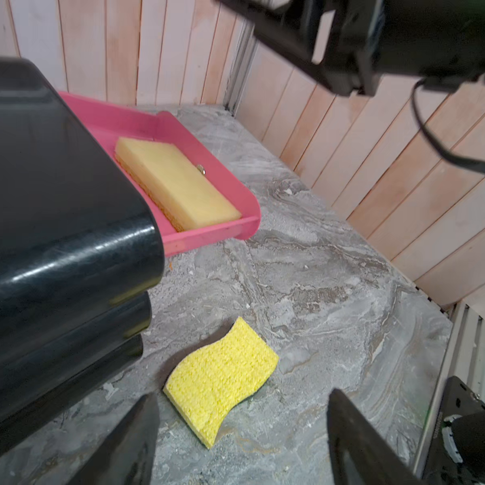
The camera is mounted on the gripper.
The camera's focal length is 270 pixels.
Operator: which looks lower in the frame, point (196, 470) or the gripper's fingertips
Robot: Point (196, 470)
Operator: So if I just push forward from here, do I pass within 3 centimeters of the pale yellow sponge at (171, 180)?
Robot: No
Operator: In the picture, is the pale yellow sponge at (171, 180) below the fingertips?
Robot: No
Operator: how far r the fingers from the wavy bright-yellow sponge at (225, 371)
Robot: About 19 centimeters
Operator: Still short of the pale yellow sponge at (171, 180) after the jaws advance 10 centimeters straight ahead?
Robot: Yes
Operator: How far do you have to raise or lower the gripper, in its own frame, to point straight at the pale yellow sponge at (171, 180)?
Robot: Up: 3 centimeters
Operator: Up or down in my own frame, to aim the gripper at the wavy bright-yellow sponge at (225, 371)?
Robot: Down
